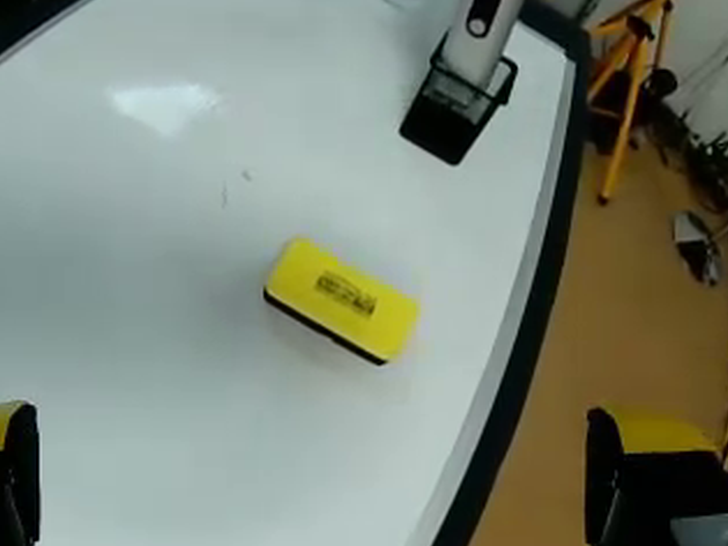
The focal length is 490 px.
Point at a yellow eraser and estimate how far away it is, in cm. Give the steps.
Location: (313, 285)
Endpoints: (276, 266), (408, 339)
Apparent span = √((408 - 276)² + (339 - 266)²) = 151 px
Actual span ≈ 10.9 cm
Distance = focal length · actual span / apparent span = 490 · 10.9 / 151 = 35.4 cm
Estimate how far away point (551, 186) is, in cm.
49.4
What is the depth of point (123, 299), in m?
0.338
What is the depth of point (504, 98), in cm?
40.6
